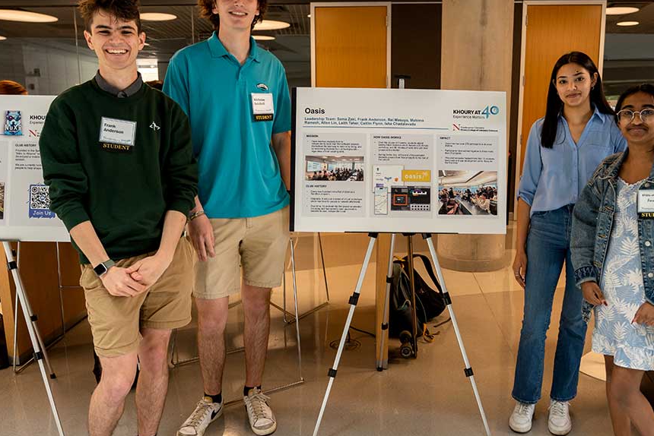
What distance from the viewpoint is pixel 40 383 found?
3.19 meters

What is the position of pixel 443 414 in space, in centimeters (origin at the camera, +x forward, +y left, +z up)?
(273, -56, -94)

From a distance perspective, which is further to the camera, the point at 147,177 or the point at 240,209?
the point at 240,209

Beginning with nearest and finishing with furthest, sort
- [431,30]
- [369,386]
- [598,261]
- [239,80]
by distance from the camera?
[598,261], [239,80], [369,386], [431,30]

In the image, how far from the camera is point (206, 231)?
239 centimetres

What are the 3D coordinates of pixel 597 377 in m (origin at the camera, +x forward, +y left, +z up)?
(3.04, -1.47, -0.87)

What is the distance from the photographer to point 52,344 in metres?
3.67

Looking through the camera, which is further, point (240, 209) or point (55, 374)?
point (55, 374)

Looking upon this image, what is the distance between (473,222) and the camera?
96.5 inches

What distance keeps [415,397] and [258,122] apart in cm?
158

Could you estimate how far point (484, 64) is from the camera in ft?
17.1

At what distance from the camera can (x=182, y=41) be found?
28.5 feet

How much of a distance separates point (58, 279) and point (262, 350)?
1.76m

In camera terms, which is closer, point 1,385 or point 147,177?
point 147,177

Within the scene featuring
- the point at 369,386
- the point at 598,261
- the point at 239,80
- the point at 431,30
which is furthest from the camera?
the point at 431,30

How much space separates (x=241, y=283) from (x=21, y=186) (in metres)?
1.06

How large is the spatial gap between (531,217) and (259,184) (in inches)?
47.1

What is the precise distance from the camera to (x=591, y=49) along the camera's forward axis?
735 centimetres

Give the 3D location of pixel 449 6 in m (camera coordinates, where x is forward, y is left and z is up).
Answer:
(5.34, -1.15, 1.99)

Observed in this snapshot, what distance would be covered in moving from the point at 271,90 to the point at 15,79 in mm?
7971

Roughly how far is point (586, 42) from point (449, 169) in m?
6.10

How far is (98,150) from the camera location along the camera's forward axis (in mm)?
1989

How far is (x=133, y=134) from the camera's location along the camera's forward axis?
201cm
